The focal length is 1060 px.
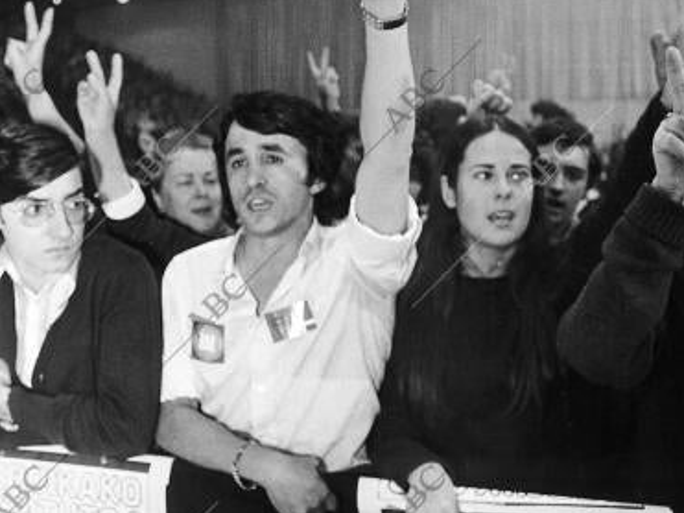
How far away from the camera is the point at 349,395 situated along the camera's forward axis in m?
2.07

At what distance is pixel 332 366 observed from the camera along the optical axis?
2.07 meters

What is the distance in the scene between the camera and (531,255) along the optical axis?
77.7 inches

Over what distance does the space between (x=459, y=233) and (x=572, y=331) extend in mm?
266

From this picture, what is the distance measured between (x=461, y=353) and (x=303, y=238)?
1.24ft

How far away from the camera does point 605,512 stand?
2.02 meters

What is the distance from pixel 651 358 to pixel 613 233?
24 centimetres

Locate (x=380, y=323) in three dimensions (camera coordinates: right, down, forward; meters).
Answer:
(0.07, 0.13, 2.05)

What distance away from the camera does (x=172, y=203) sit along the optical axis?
220cm

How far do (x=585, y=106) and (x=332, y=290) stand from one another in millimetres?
585

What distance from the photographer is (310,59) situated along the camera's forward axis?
6.77 feet

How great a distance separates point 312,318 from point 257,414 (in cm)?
22

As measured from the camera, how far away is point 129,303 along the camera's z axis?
2.23 meters

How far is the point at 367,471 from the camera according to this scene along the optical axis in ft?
6.82

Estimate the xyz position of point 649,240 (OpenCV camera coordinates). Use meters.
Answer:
(0.53, -0.03, 1.86)

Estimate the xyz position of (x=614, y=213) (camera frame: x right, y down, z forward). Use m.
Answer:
(0.49, -0.08, 1.93)

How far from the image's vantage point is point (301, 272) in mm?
2082

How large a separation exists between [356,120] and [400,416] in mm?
569
